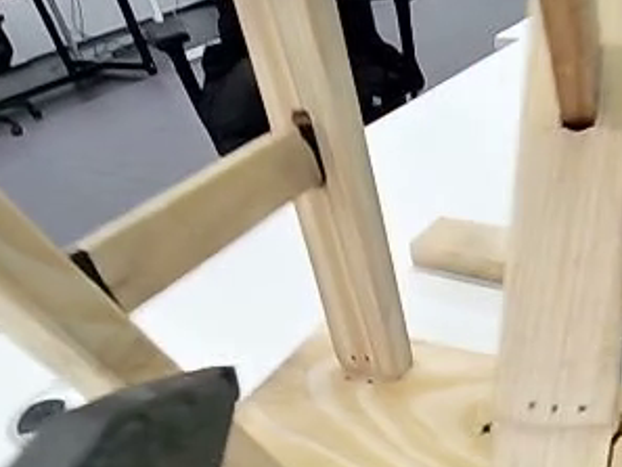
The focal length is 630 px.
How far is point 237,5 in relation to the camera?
0.820 ft

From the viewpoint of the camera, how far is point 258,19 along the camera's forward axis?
0.249 metres

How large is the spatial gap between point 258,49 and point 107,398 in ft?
0.650

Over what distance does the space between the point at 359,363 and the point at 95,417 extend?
0.254 m

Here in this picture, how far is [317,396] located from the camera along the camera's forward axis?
0.319 meters

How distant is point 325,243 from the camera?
28.8cm

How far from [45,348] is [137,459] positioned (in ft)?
0.445

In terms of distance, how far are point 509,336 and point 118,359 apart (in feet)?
0.380

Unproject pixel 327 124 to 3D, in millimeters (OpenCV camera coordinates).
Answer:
(7, -41, 259)

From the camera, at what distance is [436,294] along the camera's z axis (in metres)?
0.408

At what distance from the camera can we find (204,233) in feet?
0.751

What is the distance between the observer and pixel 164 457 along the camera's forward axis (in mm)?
76

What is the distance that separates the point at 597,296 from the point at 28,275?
0.503 feet

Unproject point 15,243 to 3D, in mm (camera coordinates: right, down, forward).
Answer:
(-76, 4, 178)

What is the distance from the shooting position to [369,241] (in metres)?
0.283

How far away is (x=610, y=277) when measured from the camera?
0.166 metres

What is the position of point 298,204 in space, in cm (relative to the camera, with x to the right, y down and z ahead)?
(-0.5, -1.2, 28.5)
